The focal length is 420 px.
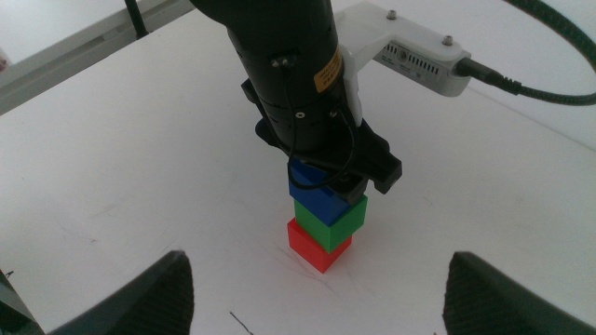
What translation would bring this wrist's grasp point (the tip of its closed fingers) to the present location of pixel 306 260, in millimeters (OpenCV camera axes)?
(3, 72, 346)

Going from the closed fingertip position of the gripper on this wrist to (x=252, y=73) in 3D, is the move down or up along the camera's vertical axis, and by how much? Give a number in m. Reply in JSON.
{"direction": "up", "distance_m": 0.080}

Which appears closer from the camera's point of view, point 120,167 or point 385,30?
point 385,30

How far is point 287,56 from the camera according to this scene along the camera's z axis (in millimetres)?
204

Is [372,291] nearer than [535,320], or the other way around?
[535,320]

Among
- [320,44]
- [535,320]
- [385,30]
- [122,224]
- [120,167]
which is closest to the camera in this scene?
[535,320]

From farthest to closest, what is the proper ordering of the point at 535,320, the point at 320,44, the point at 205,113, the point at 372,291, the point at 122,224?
the point at 205,113 > the point at 122,224 > the point at 372,291 > the point at 320,44 > the point at 535,320

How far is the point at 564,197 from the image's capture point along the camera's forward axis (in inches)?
20.17

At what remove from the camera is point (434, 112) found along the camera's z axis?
1.966 feet

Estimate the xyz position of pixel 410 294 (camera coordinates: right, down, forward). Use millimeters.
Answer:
(117, 134, 444)

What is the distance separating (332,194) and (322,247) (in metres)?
0.11

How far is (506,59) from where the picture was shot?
22.38 inches

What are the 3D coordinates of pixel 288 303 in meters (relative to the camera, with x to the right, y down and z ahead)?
(-0.010, 0.143, 0.438)

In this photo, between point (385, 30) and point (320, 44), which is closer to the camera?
point (320, 44)

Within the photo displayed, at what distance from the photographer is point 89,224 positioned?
0.50 meters

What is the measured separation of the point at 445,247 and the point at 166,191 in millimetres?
340

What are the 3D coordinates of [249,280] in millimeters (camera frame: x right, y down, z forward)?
(-53, 123, 454)

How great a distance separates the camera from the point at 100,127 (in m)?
0.60

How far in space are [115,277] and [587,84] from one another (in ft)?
1.94

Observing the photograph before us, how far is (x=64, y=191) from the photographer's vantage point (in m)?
0.53

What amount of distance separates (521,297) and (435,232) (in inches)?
16.42

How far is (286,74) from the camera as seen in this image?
212 millimetres

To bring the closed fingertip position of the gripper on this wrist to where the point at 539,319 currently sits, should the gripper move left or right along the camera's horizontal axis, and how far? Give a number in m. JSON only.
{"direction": "right", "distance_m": 0.040}

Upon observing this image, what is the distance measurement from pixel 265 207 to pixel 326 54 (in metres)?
0.32

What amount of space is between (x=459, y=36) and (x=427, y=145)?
16.9cm

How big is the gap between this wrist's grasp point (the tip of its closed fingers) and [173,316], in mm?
40

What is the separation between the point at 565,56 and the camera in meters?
0.51
